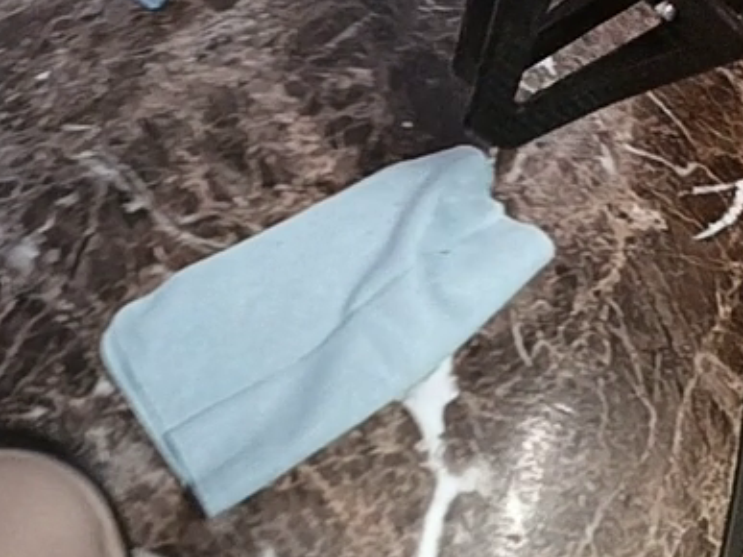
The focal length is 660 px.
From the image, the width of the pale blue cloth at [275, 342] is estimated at 2.5 inches.
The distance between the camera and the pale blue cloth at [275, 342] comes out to 7.5 inches.
